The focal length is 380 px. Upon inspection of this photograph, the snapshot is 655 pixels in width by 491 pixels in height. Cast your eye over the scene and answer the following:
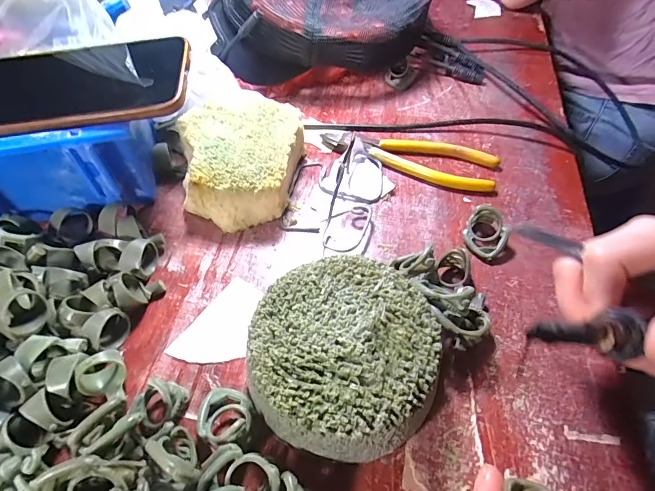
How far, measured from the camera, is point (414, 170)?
32.6 cm

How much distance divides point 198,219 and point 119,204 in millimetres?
59

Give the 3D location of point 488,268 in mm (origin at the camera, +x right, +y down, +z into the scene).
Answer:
(116, 17, 274)

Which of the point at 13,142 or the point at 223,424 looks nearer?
the point at 223,424

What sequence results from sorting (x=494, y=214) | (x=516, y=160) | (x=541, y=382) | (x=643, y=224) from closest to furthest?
(x=643, y=224), (x=541, y=382), (x=494, y=214), (x=516, y=160)

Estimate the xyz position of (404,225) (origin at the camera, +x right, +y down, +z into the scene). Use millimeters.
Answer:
(61, -16, 299)

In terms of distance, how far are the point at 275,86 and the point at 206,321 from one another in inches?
10.42

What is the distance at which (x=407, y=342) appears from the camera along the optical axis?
0.647 feet

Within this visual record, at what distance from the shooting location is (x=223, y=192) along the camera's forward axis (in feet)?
0.901

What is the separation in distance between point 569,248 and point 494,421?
0.340 feet

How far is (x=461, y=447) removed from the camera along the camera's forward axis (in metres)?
0.205

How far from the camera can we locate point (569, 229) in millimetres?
293

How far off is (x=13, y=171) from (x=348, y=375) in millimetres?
264

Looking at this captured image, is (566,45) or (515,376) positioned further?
(566,45)

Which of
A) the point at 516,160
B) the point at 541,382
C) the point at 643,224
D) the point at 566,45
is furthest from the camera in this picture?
the point at 566,45

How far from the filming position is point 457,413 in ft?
0.708

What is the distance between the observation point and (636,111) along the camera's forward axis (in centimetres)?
56.0

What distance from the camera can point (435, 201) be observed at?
31.4cm

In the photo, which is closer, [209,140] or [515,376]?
[515,376]

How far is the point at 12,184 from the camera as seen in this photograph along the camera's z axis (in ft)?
0.885

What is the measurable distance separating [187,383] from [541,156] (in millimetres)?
343

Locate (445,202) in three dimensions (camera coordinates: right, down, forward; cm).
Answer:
(9.7, -3.6, 31.3)

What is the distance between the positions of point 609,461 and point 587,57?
0.538 m
